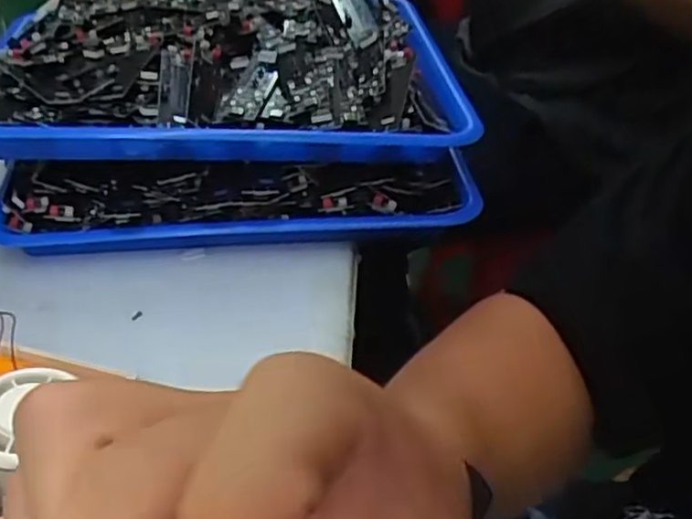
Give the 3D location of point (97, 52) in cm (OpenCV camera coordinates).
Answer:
(-18.0, -14.8, 50.4)

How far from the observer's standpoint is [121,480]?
10.0cm

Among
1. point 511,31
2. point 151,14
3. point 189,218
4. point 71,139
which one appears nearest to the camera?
point 71,139

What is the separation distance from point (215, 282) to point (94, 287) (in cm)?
8.0

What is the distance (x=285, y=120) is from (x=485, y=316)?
0.193 metres

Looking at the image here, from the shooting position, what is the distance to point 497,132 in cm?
101.4

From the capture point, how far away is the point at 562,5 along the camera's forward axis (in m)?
0.975

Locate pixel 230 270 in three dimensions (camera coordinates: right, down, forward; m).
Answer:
(-0.080, 0.008, 0.483)

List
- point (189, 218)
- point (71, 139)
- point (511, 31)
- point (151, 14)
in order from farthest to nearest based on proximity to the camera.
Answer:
1. point (511, 31)
2. point (151, 14)
3. point (189, 218)
4. point (71, 139)

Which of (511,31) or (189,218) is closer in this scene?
(189,218)

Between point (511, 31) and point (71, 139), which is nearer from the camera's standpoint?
point (71, 139)

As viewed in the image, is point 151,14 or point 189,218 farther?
point 151,14

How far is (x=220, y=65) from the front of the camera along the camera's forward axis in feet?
1.685

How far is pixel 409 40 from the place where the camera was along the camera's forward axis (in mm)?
567

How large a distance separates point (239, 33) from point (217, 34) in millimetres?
18

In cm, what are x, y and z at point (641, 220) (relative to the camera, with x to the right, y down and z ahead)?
(12.1, -1.5, 32.3)

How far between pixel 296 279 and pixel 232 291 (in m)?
0.045

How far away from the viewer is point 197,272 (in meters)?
0.477

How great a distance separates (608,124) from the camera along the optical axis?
3.328ft

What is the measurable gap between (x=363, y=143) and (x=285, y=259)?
97 millimetres

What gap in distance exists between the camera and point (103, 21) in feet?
1.717

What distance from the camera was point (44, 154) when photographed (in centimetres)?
42.7

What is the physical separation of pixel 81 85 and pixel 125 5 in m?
0.121
